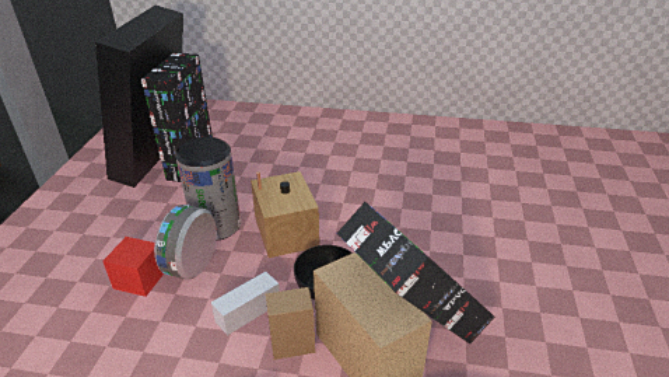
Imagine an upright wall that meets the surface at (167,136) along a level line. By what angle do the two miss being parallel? approx. 0°
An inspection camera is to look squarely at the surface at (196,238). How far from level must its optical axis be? approx. 0°
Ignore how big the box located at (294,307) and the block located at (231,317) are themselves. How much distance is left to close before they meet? approx. 0.033m
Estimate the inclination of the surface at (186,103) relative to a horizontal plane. approx. 90°
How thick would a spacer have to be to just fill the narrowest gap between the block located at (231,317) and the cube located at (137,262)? approx. 0.095m
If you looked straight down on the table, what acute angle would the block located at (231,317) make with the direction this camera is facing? approx. 49°
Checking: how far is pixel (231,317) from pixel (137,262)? approx. 0.129m
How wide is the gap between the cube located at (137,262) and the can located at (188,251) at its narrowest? approx. 0.010m
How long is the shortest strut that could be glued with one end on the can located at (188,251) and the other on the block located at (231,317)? approx. 0.059m
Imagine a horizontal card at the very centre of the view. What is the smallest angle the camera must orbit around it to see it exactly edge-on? approx. 35°
